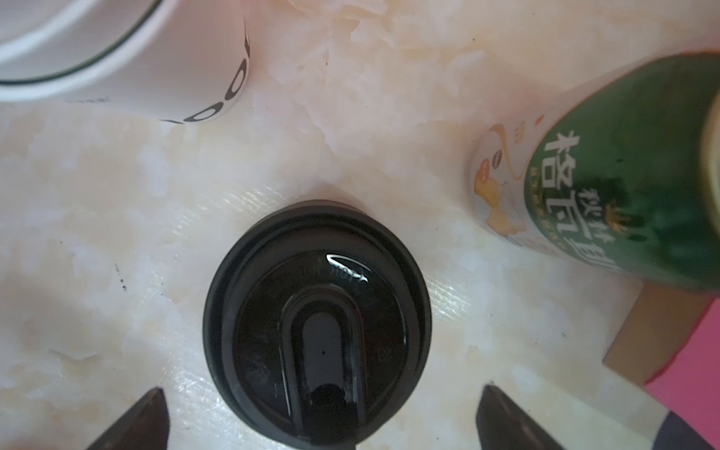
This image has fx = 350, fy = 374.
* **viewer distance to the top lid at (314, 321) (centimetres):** 12.6
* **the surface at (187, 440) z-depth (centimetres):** 19.0
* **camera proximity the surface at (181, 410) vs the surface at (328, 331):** surface at (328, 331)
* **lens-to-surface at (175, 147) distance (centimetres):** 17.5
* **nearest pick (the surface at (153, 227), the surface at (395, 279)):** surface at (395, 279)
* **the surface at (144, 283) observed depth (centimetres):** 18.0
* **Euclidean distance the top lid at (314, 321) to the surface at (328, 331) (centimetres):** 0.6
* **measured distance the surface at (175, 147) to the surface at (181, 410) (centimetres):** 13.5
